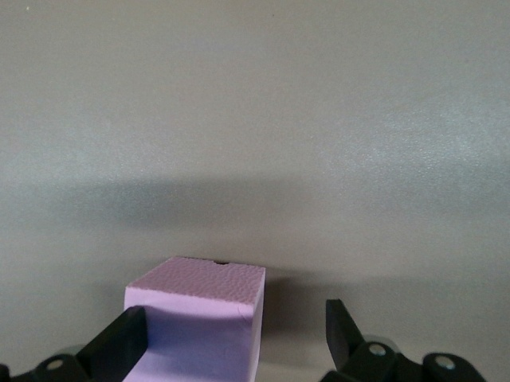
**Question:** I need to center on the pink block at (199, 318). Shift left or right?
**Answer:** left

